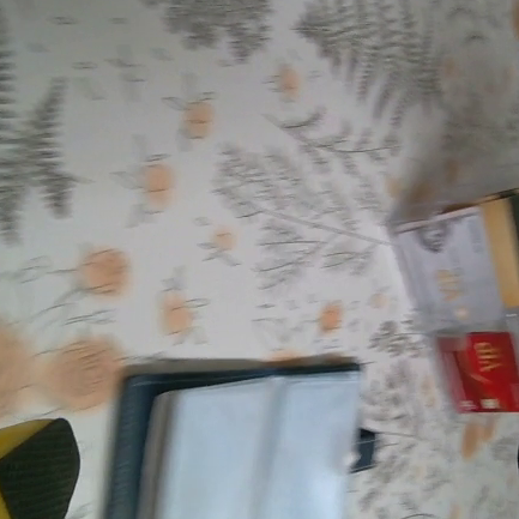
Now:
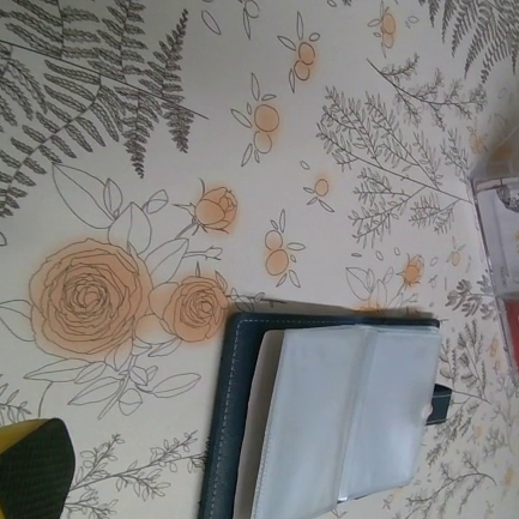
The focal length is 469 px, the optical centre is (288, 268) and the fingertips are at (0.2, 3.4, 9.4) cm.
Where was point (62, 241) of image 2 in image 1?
out of view
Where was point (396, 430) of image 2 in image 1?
[317, 482]
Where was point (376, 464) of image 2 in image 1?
out of view
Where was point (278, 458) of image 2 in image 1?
out of view
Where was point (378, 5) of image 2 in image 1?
[276, 62]
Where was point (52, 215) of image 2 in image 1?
out of view
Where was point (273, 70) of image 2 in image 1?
[161, 130]
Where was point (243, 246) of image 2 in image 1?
[136, 307]
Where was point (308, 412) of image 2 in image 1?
[214, 474]
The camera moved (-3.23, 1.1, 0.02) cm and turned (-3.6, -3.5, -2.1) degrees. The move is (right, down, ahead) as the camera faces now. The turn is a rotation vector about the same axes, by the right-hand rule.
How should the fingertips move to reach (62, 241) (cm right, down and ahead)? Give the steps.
In image 1: out of view, so can't triangulate
Depth by eye ≈ 14.8 cm
Right of the camera = (x − centre x) × depth / focal length = (62 − 288) × 14.8 / 469 = -7.1 cm
Down from the camera = (y − centre y) × depth / focal length = (241 − 268) × 14.8 / 469 = -0.9 cm
Offset = (right, down, depth) − fingertips = (-7.1, -0.9, 14.8) − (0.2, 3.4, 9.4) = (-7.3, -4.3, 5.4) cm
Between the fingers? no
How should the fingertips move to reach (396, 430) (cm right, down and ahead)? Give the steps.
In image 1: (317, 482)
Lens distortion: small
With the camera's turn undone = (317, 482) rotated by (3.6, 3.5, 2.1) degrees = (338, 450)
Disparity in x = 338 − 396 = -58 px
Pixels from centre = 338 − 288 = 50 px
Depth = (focal length × move right − pixels from centre × move ahead) / disparity = (469 × (-3.23) − 50 × 0.02) / (-58) = (-1514.87 − 1) / (-58) = -1515.87 / (-58) = 26.1 cm
Right of the camera = (x − centre x) × depth / focal length = (396 − 288) × 26.1 / 469 = 6.0 cm
Down from the camera = (y − centre y) × depth / focal length = (430 − 268) × 26.1 / 469 = 9.0 cm
Offset = (right, down, depth) − fingertips = (6.0, 9.0, 26.1) − (0.2, 3.4, 9.4) = (5.8, 5.6, 16.7) cm
Between the fingers? no
